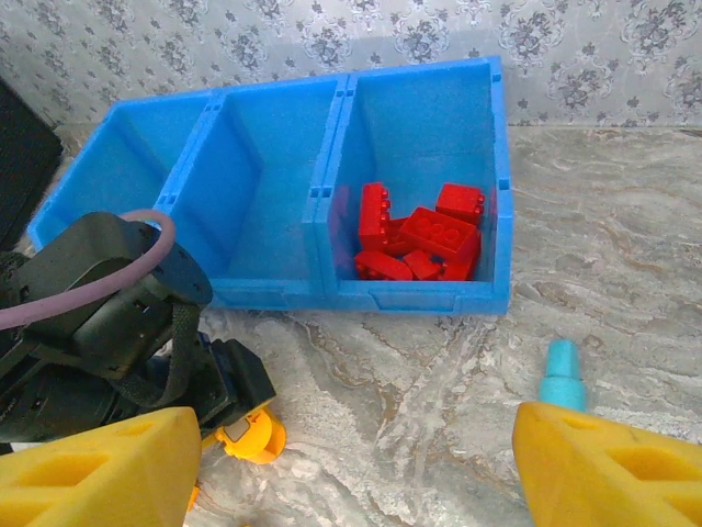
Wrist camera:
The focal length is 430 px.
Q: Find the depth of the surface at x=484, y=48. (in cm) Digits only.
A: 47.2
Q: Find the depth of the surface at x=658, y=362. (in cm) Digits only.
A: 33.6
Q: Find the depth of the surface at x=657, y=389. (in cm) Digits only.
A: 32.6
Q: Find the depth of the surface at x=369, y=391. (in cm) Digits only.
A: 37.4
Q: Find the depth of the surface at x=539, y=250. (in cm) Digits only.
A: 41.4
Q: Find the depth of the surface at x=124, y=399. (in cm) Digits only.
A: 23.6
